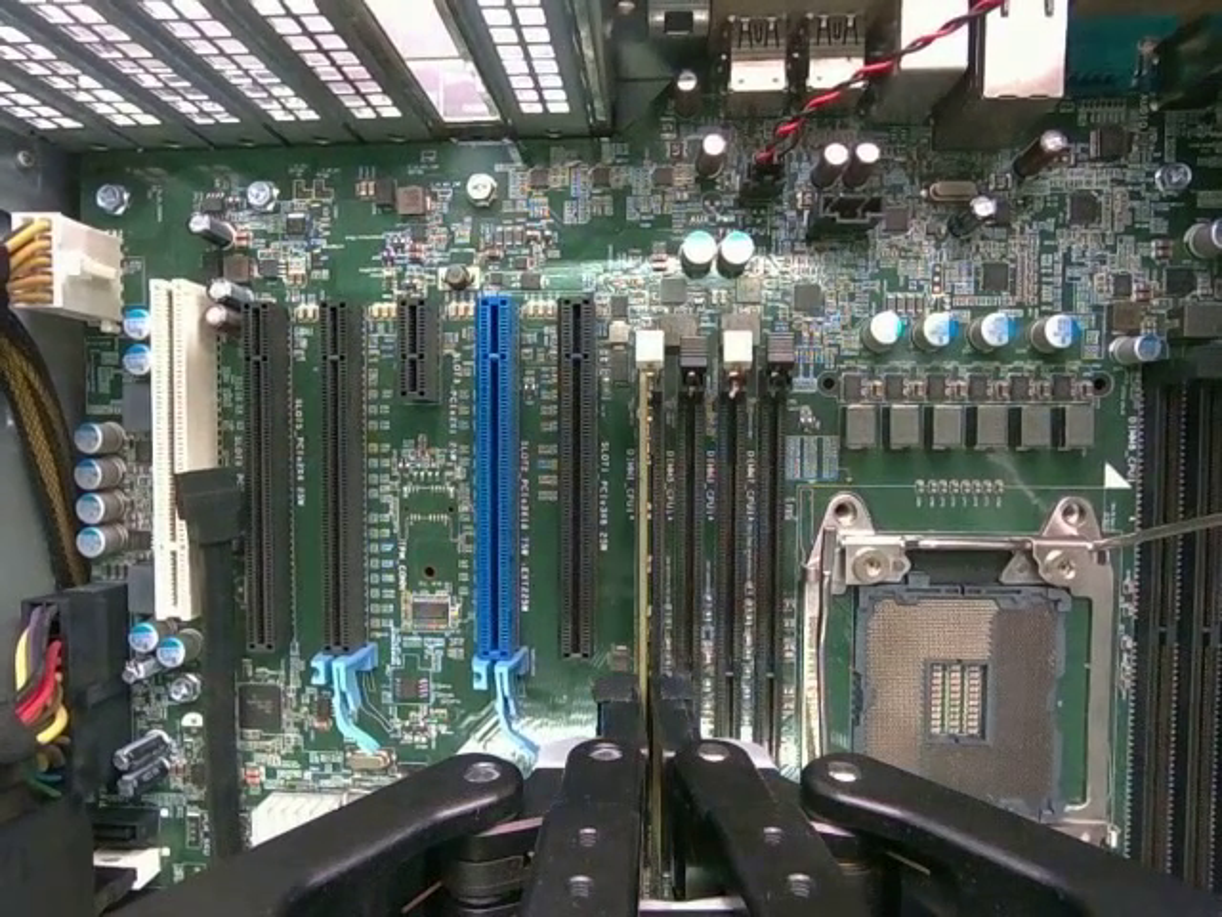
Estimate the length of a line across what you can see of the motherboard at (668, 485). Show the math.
Real size ≈ 26.3 cm
Endpoints: (131, 502), (1141, 471)
Size in the image = √((1141 - 131)² + (502 - 471)²) = 1010 px
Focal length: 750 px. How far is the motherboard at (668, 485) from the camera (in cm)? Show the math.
Distance = focal length · real size / size in the image = 750 · 26.3 / 1010 = 19.5 cm
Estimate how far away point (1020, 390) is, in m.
0.185
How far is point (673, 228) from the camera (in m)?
0.191
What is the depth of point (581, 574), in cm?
18.7
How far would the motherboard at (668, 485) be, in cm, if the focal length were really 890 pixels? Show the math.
Distance = focal length · real size / size in the image = 890 · 26.3 / 1010 = 23.2 cm
